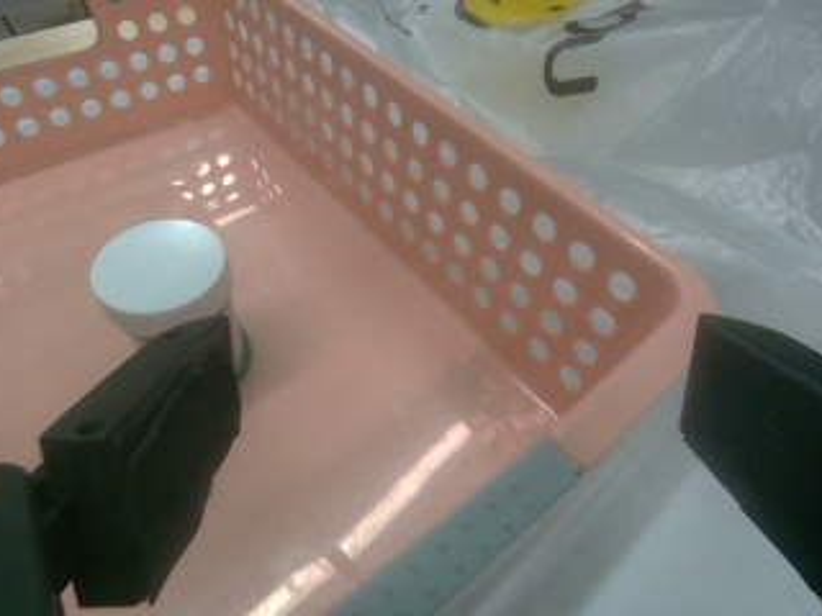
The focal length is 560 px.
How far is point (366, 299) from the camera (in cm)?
23.9
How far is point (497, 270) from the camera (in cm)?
20.0
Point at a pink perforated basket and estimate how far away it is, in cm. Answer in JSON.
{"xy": [476, 216], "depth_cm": 19.7}
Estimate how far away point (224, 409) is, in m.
0.089
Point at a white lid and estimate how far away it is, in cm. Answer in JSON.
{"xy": [160, 273], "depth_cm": 17.1}
